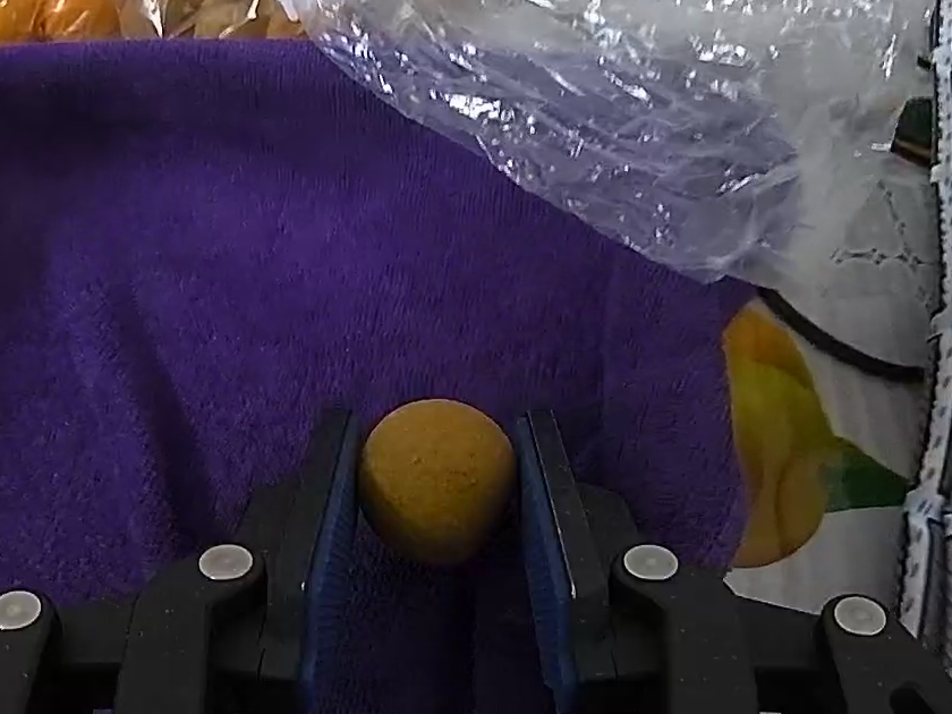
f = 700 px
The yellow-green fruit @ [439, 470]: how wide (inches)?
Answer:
1.0
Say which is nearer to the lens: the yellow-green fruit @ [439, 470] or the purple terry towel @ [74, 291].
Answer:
yellow-green fruit
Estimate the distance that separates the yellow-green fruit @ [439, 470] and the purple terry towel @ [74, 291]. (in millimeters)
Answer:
108
